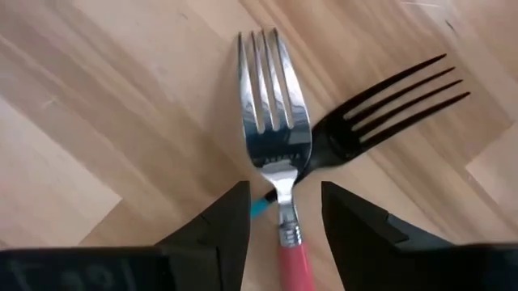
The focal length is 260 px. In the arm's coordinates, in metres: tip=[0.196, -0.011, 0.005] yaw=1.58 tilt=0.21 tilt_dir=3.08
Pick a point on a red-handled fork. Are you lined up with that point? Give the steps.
Red-handled fork: at (279, 145)
Spot straight below the gripper: (287, 186)
Offset right in the image ≈ -0.004 m
Offset up in the image ≈ 0.018 m
Image right, in the arm's axes = (cos(yaw), sin(yaw)) = (cos(1.58), sin(1.58)) = (-0.009, 1.000)
Image up, in the arm's axes = (-sin(yaw), cos(yaw)) = (-1.000, -0.009)
Move = offset right * image right + offset up * image up = -0.004 * (-0.009, 1.000) + 0.018 * (-1.000, -0.009) = (-0.018, -0.004) m
Target = tip + move = (0.196, -0.011) + (-0.018, -0.004) = (0.178, -0.015) m
Length of the move = sqrt((-0.018)^2 + (-0.004)^2) = 0.018 m
Lined up (within 0.02 m)? 0.018 < 0.02, so yes
